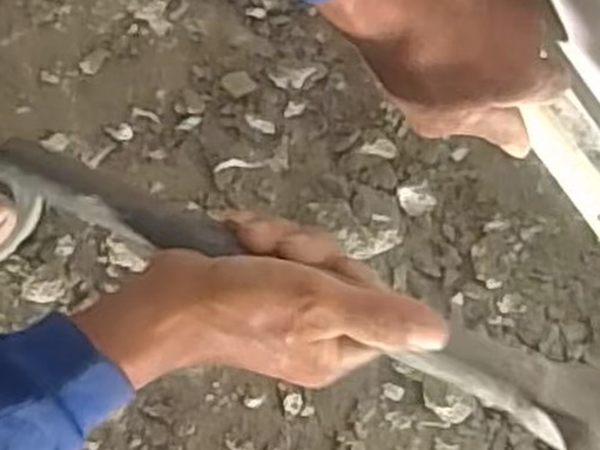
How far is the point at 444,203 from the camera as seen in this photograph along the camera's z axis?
60.3 centimetres

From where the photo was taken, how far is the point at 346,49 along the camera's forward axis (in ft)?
2.02

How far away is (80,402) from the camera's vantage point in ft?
1.26

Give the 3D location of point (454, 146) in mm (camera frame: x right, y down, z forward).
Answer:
(104, -53, 607)

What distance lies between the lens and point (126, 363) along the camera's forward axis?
1.293 feet

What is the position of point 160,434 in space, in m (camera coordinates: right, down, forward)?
(-0.087, 0.131, 0.572)

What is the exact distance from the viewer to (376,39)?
426mm

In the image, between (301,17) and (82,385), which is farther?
(301,17)

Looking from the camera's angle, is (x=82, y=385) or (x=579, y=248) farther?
(x=579, y=248)

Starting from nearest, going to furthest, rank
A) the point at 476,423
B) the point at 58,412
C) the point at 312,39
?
the point at 58,412, the point at 476,423, the point at 312,39

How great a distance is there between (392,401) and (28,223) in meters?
0.26

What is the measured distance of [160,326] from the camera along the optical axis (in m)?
0.40

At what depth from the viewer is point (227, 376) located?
1.887 feet

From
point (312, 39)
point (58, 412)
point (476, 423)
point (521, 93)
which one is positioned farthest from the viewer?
point (312, 39)

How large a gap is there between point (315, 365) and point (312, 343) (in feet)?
0.05

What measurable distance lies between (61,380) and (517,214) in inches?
12.99

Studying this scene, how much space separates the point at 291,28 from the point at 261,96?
5.4 centimetres

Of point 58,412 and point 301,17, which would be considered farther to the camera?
point 301,17

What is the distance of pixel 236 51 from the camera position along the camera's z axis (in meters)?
0.63

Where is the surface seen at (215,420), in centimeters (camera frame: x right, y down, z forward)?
(-5.3, 12.2, 57.1)

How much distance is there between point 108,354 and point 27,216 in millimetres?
216

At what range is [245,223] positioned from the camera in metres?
0.44

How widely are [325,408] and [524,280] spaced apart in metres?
0.15
